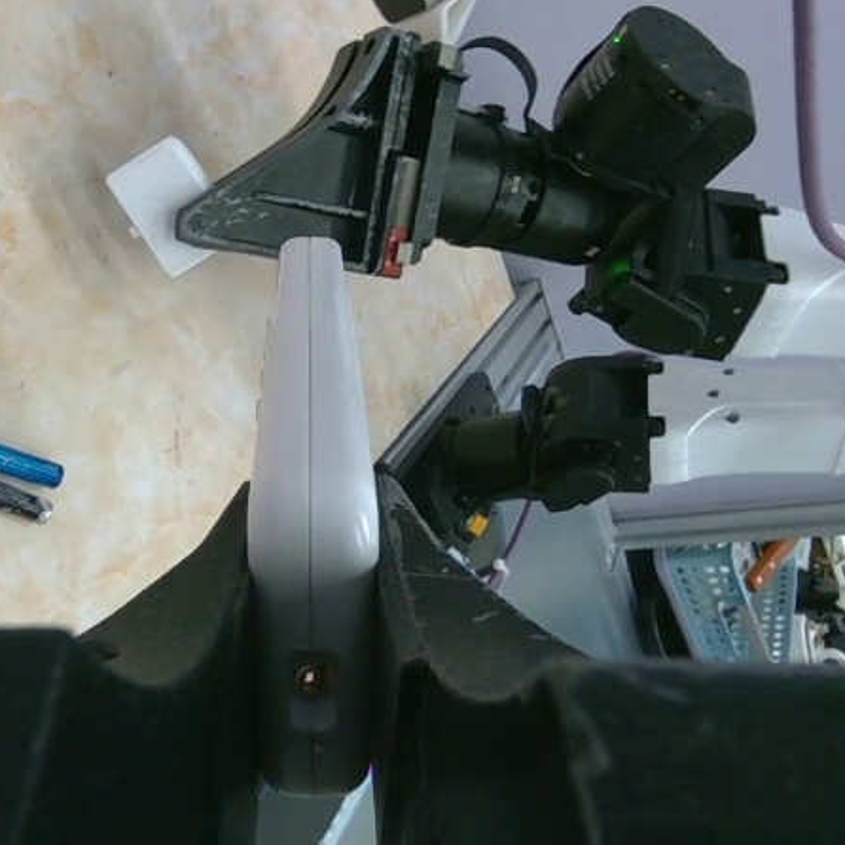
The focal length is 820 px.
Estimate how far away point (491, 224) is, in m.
0.370
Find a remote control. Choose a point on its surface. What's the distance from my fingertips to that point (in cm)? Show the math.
Where the fingertips would meet: pixel (322, 497), depth ≈ 14.9 cm
Remote control: pixel (309, 412), depth ≈ 11.8 cm
Forward = object depth - fingertip depth = 11.8 - 14.9 = -3.1 cm
Right of the fingertips ≈ -0.2 cm
Down from the fingertips ≈ -1.6 cm
Straight-line distance = sqrt(forward^2 + right^2 + down^2) = sqrt((-3.1)^2 + (-0.2)^2 + (-1.6)^2) = 3.5 cm
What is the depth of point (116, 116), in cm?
38.9
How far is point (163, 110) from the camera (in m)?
0.419
